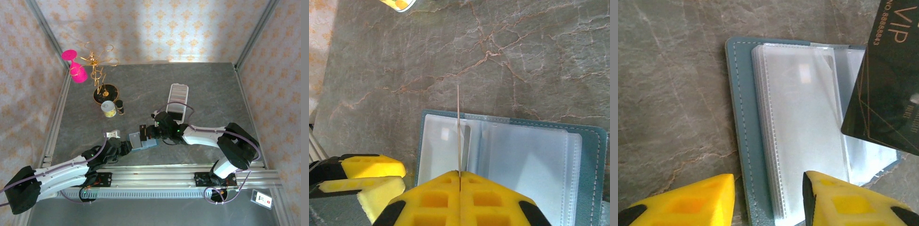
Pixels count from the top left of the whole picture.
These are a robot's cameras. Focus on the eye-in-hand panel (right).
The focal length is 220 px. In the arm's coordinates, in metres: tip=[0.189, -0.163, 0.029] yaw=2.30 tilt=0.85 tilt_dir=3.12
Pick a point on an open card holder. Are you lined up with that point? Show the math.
Open card holder: pixel (738, 135)
Where the gripper would land if it went straight down: (749, 177)
Error right in the picture ≈ -0.006 m
Error up in the picture ≈ 0.020 m
Picture right, in the arm's axes = (cos(yaw), sin(yaw)) = (cos(2.30), sin(2.30)) = (-0.666, 0.746)
Picture up, in the arm's axes = (-sin(yaw), cos(yaw)) = (-0.746, -0.666)
Move = error right × picture right + error up × picture up = -0.006 × (-0.666, 0.746) + 0.020 × (-0.746, -0.666) = (-0.011, -0.018) m
Goal = tip + move = (0.189, -0.163) + (-0.011, -0.018) = (0.178, -0.181) m
Distance to move = √((-0.011)² + (-0.018)²) = 0.021 m
Lined up (within 0.02 m)? 0.021 ≥ 0.02, so no
